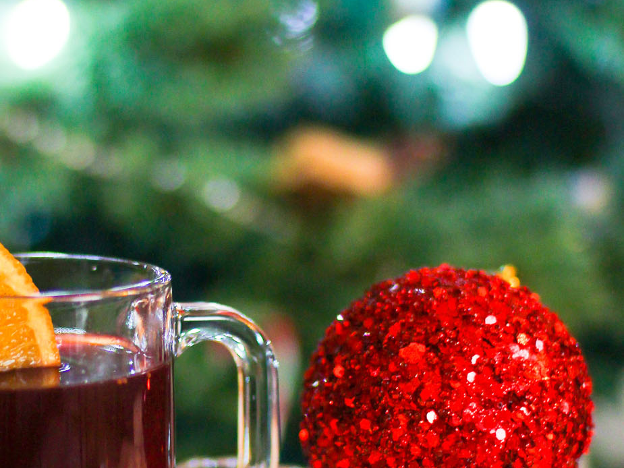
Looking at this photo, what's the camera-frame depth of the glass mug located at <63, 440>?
16.9 inches
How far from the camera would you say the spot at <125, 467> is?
17.3 inches
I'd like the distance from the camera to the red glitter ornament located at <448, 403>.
17.6 inches
